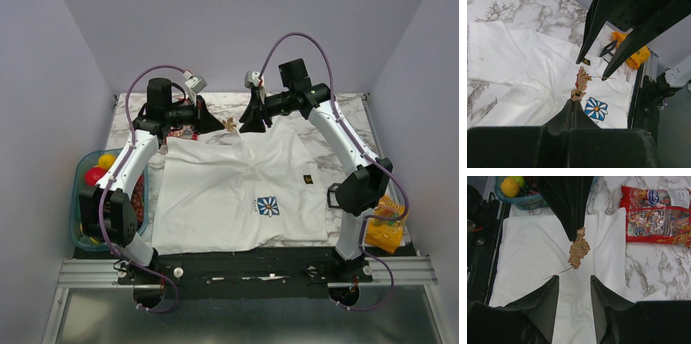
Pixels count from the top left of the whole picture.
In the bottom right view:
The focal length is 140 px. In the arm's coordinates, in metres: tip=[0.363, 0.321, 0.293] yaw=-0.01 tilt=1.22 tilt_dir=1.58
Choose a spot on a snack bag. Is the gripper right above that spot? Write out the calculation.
Snack bag: pixel (657, 214)
Going straight down, the gripper lands at: (582, 298)
Gap right in the image: about 0.238 m
Gap up in the image: about 0.242 m
Image right, in the arm's axes = (cos(yaw), sin(yaw)) = (cos(-0.01), sin(-0.01)) = (1.000, -0.010)
Image up, in the arm's axes = (-sin(yaw), cos(yaw)) = (0.010, 1.000)
Move = gap right * image right + gap up * image up = 0.238 * (1.000, -0.010) + 0.242 * (0.010, 1.000) = (0.240, 0.240) m
New position = tip + move = (0.363, 0.321) + (0.240, 0.240) = (0.603, 0.561) m
Distance to move = sqrt(0.240^2 + 0.240^2) = 0.339 m
Lined up (within 0.02 m)? 0.339 >= 0.02, so no
